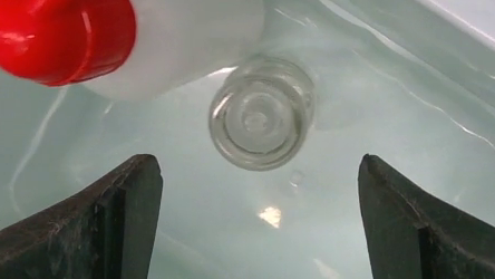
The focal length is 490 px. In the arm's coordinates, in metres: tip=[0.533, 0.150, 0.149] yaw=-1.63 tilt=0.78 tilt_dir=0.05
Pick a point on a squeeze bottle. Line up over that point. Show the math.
Squeeze bottle: pixel (157, 17)
Going straight down, the gripper lands at: (272, 142)
Gap right in the picture ≈ -0.036 m
Gap up in the picture ≈ 0.047 m
Picture right, in the arm's axes = (cos(yaw), sin(yaw)) = (cos(-1.63), sin(-1.63)) = (-0.059, -0.998)
Picture up, in the arm's axes = (-sin(yaw), cos(yaw)) = (0.998, -0.059)
Move = gap right * picture right + gap up * picture up = -0.036 * (-0.059, -0.998) + 0.047 * (0.998, -0.059) = (0.049, 0.033) m
Target = tip + move = (0.533, 0.150) + (0.049, 0.033) = (0.582, 0.183) m
Length of the move = sqrt(0.049^2 + 0.033^2) = 0.059 m
Lined up before the move (within 0.02 m)? 0.059 >= 0.02, so no
